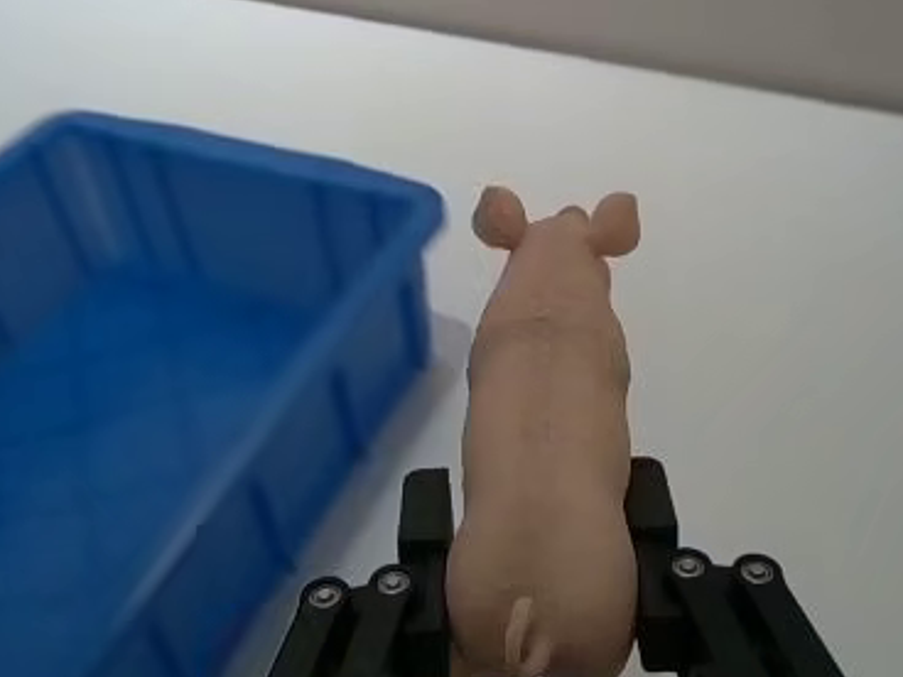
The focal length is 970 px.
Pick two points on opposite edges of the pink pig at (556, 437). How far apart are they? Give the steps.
Actual span ≈ 2.7 cm
Opposite edges: (464, 436), (626, 438)
Apparent span = √((626 - 464)² + (438 - 436)²) = 162 px
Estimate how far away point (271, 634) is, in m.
0.291
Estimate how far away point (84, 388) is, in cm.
37.0
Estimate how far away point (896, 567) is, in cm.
30.2
